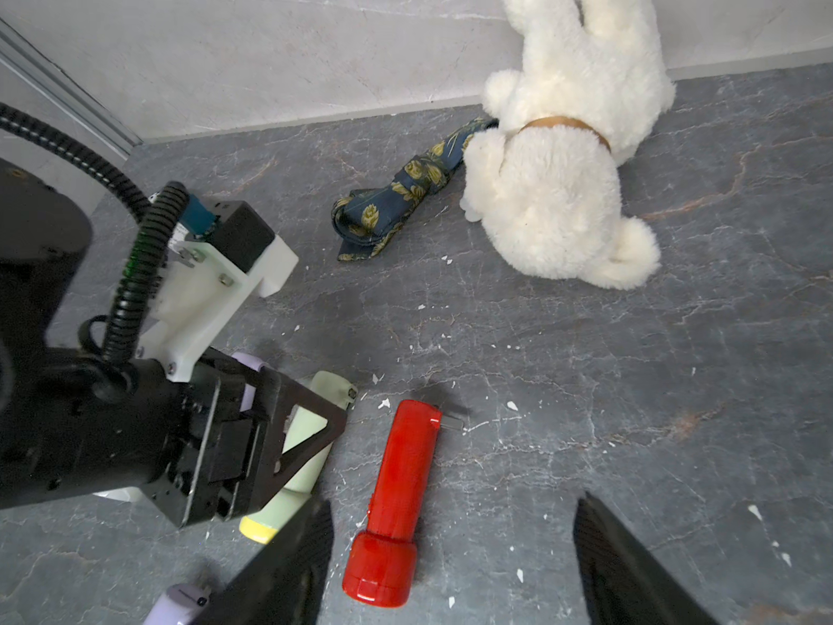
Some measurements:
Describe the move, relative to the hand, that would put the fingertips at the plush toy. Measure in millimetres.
94 millimetres to the right / 103 millimetres up / 240 millimetres forward
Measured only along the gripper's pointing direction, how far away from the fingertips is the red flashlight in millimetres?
77 millimetres
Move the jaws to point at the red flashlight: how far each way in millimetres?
49 millimetres to the left / 145 millimetres down
